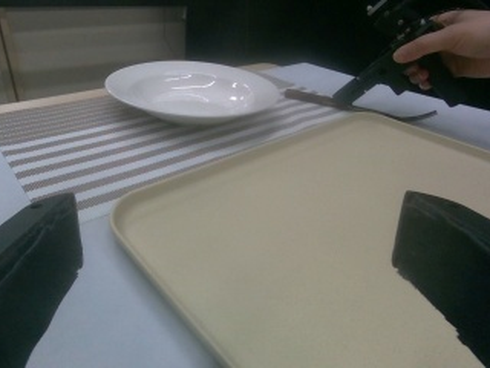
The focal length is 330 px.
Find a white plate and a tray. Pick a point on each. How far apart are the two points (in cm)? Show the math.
White plate: at (192, 92), depth: about 46.9 cm
Tray: at (258, 236), depth: about 23.4 cm
Difference in the image plane: about 17.4 cm
Depth difference = 46.9 - 23.4 = 23.5 cm
Straight-line distance = sqrt(difference in the image plane^2 + depth difference^2) = sqrt(17.4^2 + 23.5^2) = 29.2 cm
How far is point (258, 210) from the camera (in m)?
0.259
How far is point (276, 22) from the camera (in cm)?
119.6
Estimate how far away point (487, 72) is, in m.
0.379
